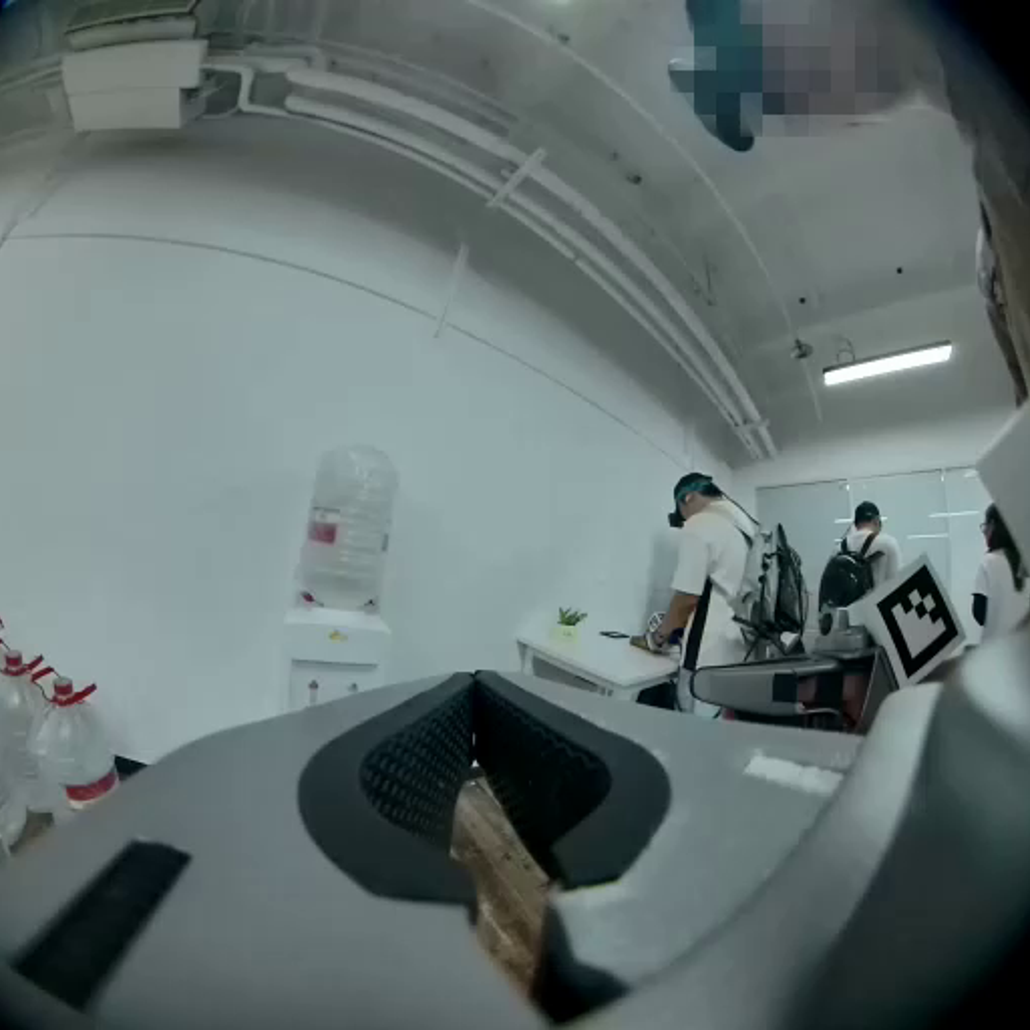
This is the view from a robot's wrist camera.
(1) Let's figure out how wide the bottle at pixel (349, 520) is. A rough figure will do.
Solution: about 241 millimeters
(2) Checking: how far is the bottle at pixel (349, 520) from my camera right now? A rough figure will do.
Solution: about 835 millimeters
